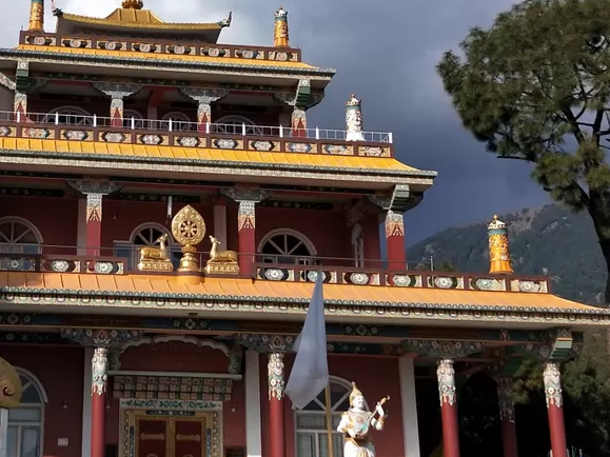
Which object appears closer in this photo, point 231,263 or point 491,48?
point 231,263

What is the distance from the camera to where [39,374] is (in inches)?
1064

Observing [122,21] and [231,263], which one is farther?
[122,21]

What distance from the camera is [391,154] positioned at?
30.9 m

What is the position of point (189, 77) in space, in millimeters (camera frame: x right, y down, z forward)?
(-3552, -4639, 32463)

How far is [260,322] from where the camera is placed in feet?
86.6

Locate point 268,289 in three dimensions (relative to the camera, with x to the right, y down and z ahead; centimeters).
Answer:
(-94, 148, 2657)

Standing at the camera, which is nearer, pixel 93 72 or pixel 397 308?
pixel 397 308

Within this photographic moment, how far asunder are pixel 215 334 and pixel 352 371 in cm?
448

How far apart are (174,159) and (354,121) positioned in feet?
19.5

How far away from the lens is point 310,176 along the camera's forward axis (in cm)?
2924

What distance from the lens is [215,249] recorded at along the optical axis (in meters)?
28.3

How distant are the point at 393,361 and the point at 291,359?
364 cm

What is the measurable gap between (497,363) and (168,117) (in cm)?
1226

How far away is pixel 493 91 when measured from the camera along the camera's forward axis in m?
33.6

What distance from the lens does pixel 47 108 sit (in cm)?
3240

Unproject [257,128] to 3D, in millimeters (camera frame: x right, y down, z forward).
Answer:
(-1503, -3134, 33627)

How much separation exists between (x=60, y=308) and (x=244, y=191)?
676 centimetres

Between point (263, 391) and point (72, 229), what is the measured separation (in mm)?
6992

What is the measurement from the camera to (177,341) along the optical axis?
27.3 meters

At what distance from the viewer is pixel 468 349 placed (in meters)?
27.9
